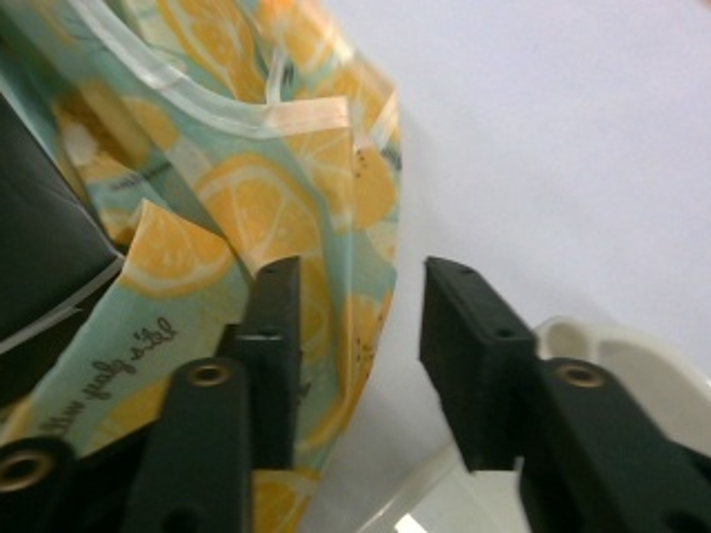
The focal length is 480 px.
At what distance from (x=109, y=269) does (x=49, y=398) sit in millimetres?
29

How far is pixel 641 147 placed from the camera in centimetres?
21.7

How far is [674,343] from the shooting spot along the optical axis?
0.583ft

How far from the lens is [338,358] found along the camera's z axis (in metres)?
0.100

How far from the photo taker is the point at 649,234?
0.197m

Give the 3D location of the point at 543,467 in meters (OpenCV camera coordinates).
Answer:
(0.025, 0.027, 0.067)

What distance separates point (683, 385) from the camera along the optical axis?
0.377ft

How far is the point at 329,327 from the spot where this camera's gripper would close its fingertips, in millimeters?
14

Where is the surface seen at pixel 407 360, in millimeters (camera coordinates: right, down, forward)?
(16, 30, 155)

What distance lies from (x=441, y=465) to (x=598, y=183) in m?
0.133

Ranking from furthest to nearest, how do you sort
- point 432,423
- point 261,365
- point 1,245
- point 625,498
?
point 432,423
point 1,245
point 261,365
point 625,498

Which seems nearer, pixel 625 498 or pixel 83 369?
pixel 625 498

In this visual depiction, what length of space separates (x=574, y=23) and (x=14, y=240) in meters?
0.261

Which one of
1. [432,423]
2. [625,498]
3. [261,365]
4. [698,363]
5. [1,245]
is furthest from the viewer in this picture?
[698,363]

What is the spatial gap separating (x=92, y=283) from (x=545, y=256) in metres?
0.151

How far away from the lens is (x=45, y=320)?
0.297ft

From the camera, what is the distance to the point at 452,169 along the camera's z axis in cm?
19.1

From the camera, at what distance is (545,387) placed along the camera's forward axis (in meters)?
0.068

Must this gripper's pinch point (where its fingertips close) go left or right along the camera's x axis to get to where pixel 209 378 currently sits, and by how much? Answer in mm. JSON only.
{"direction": "left", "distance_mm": 21}

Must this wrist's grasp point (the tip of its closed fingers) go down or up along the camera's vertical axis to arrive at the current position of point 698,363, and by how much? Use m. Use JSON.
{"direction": "down", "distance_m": 0.027}

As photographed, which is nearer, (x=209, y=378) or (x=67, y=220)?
(x=209, y=378)

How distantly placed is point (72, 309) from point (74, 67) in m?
0.075

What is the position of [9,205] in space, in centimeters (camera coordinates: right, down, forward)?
(-7.2, -1.3, 9.5)

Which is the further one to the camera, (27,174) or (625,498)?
(27,174)

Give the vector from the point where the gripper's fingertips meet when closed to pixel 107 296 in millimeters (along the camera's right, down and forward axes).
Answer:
(-52, 0, -17)

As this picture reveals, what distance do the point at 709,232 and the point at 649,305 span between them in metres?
0.050

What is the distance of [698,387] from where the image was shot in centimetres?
10.7
